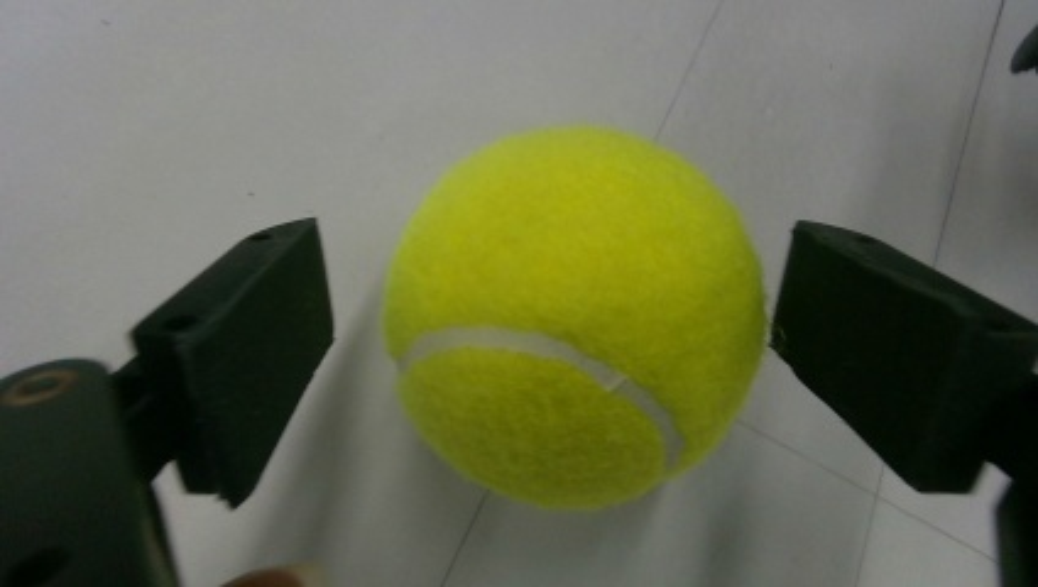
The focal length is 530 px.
Prompt: Tell me the width of the yellow-green tennis ball @ (x=574, y=316) in the real world.
1: 2.2 inches 2: 4.5 inches
Response: 1: 2.2 inches

Prompt: distance camera the yellow-green tennis ball @ (x=574, y=316)
1: 4.2 inches 2: 2.6 inches
Response: 2: 2.6 inches

